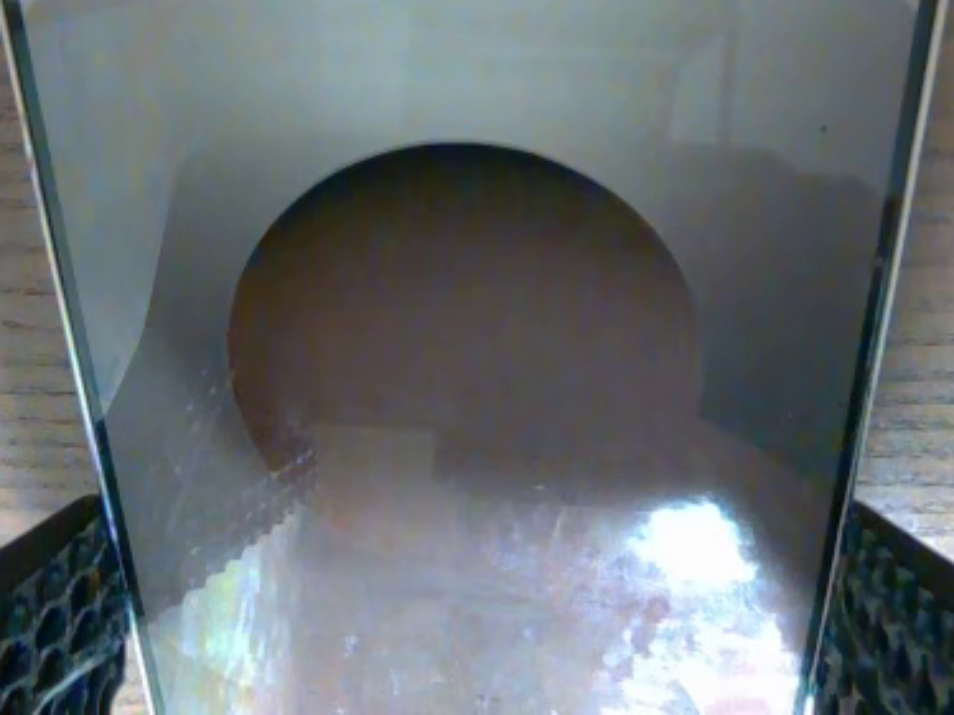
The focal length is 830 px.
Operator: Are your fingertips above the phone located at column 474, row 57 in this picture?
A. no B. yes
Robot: A. no
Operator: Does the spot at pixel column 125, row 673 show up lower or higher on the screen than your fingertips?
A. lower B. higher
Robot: A. lower
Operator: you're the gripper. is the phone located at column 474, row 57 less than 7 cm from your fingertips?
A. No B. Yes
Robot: B. Yes
